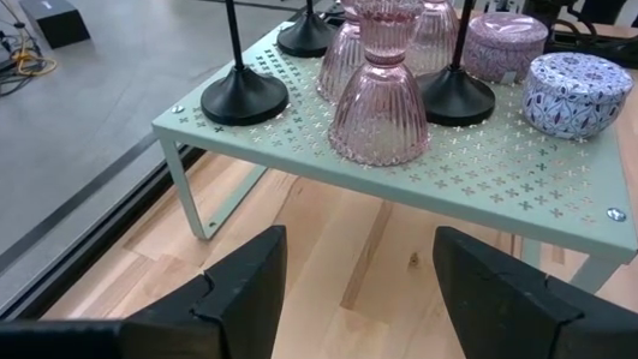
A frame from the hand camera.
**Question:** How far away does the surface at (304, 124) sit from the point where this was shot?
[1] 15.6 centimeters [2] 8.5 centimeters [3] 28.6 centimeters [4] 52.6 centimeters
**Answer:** 3

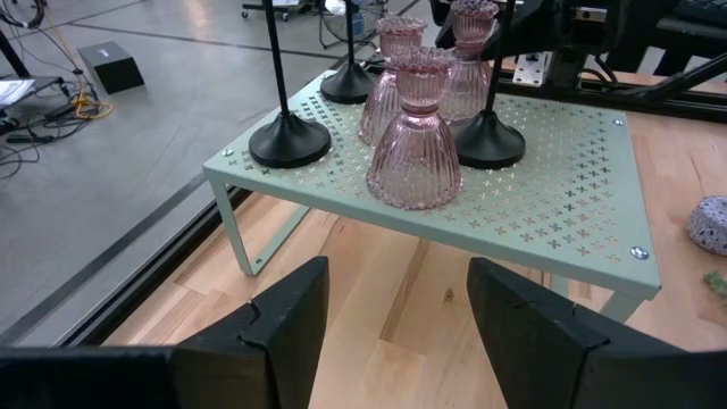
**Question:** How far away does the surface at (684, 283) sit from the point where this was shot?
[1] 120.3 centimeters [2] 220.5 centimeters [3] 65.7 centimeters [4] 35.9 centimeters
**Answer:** 4

